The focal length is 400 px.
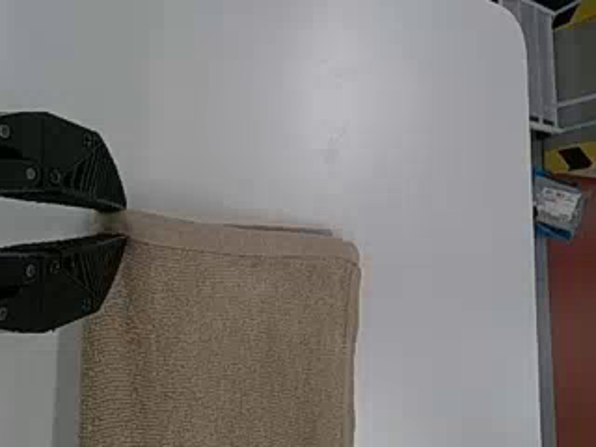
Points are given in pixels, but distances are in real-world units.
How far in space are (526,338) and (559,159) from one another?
182.7cm

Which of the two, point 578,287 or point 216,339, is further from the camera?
point 578,287

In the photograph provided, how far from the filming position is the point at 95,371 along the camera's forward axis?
0.196 metres

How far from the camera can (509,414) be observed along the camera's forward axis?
1.227 feet

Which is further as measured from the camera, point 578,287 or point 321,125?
point 578,287

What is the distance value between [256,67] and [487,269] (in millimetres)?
262

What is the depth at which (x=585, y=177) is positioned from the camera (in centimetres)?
216.6

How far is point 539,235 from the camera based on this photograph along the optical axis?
190.6cm

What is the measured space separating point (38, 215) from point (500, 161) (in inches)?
14.80

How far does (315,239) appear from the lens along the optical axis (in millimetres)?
263

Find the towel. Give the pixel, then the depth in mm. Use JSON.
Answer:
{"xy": [230, 343], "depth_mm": 232}

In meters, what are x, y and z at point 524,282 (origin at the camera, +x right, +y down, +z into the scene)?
(0.210, 0.055, 0.397)

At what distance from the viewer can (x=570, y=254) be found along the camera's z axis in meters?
2.040

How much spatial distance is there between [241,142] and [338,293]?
11.7cm

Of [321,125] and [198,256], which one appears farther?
[321,125]

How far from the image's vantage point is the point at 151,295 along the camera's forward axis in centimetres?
21.0

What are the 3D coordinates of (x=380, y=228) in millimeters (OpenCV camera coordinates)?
(61, 3, 309)

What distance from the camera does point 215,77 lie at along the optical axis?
0.811ft
